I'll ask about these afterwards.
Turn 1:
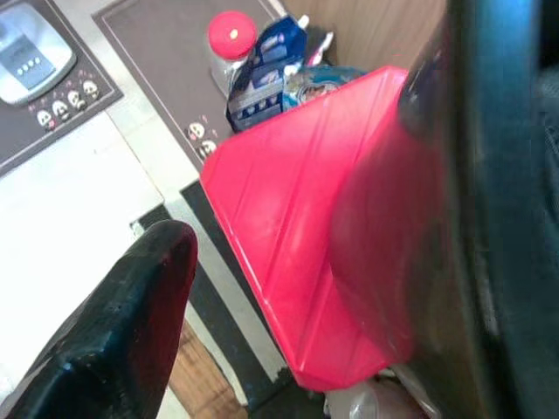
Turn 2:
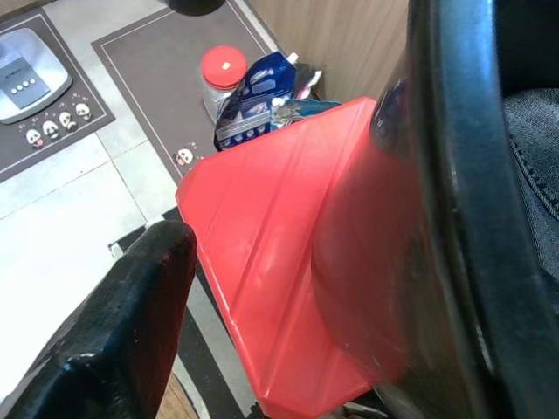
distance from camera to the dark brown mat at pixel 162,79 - 890 millimetres
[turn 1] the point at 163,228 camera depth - 88 millimetres
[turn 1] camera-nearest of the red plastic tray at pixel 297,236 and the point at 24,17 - The red plastic tray at pixel 297,236
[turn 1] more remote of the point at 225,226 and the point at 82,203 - The point at 82,203
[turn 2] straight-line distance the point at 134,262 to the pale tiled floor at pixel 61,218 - 903 millimetres
